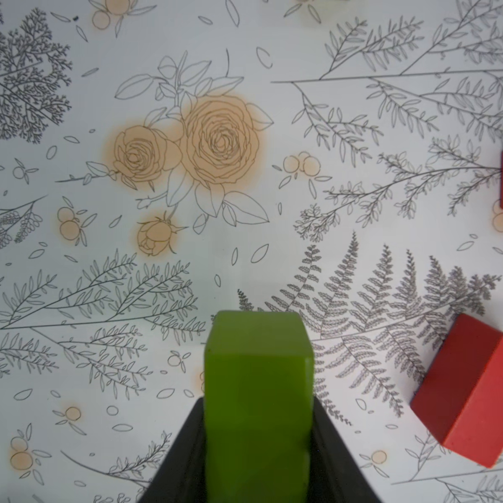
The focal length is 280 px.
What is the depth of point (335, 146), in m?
0.144
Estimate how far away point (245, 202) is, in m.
0.148
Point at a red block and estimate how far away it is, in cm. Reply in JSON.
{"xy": [487, 372], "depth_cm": 13.1}
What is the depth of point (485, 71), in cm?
14.0
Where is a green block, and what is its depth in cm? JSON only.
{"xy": [258, 353], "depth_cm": 7.5}
